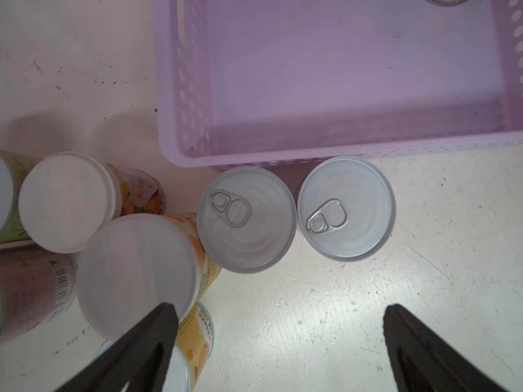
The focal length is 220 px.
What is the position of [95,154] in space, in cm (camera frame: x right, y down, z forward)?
(-16.9, -4.0, 24.0)

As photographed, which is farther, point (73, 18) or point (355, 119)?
point (73, 18)

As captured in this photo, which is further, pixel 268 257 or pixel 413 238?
pixel 413 238

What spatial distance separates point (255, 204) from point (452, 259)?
0.210 meters

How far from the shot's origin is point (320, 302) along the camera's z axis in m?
0.216

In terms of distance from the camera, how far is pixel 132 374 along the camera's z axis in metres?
0.079

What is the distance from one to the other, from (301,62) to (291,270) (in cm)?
20.4

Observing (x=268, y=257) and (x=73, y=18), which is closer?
(x=268, y=257)

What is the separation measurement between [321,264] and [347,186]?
91mm

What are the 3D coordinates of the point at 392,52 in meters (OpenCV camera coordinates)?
(0.139, -0.143, 0.220)

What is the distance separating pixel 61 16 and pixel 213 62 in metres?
0.172

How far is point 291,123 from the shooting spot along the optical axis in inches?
8.85

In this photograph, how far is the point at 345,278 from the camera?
0.216 meters

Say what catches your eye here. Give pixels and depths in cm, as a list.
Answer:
- yellow can [195, 339]: 18.7 cm

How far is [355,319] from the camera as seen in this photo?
0.699 feet

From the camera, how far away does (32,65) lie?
251mm

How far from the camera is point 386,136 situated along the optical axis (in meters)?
0.217

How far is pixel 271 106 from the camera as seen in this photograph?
8.94 inches
